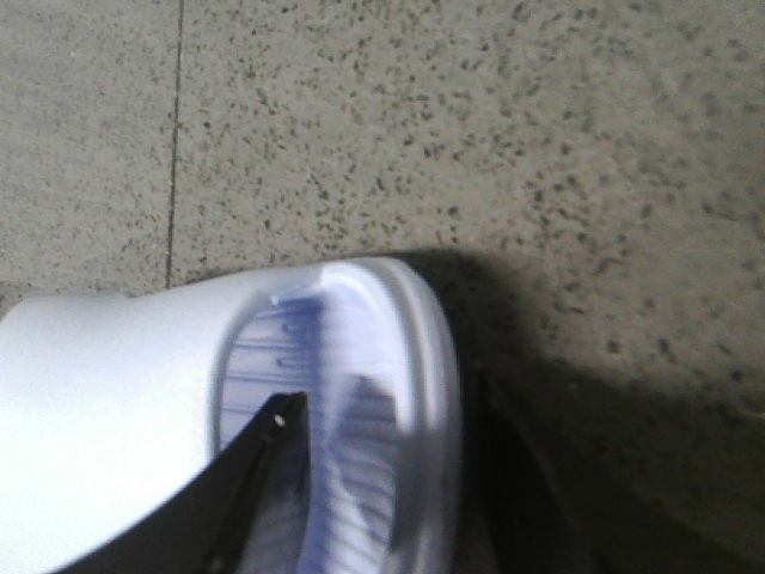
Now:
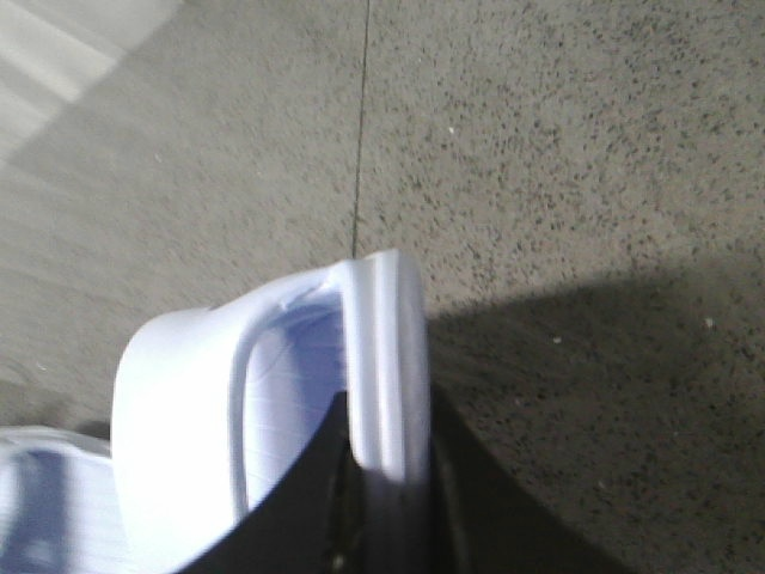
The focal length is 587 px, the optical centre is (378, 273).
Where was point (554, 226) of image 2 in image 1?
[427, 154]
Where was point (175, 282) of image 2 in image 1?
out of view
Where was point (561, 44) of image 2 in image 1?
out of view
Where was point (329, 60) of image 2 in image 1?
out of view
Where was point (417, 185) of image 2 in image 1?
[250, 75]
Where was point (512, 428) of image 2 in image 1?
hidden
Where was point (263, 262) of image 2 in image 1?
[74, 185]
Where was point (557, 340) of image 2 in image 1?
hidden
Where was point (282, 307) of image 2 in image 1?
moved
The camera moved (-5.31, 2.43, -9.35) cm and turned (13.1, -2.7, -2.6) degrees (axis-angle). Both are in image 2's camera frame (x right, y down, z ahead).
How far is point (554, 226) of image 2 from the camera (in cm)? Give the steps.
Match in image 1: (427, 154)
Lens distortion: small
Without the rotation = (427, 154) rotated by (-13.1, 2.7, 2.6) degrees = (456, 292)
Parallax in x = 456 - 554 = -98 px
Pixels from centre = 456 - 378 = 78 px
Depth = (focal length * move right - pixels from centre * move ahead) / parallax = (587 * (-5.31) - 78 * (-9.35)) / (-98) = (-3116.97 - (-729.3)) / (-98) = -2387.67 / (-98) = 24.4 cm
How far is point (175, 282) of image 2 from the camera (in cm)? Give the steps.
Match in image 1: out of view, so can't triangulate
Estimated depth ~ 43.9 cm
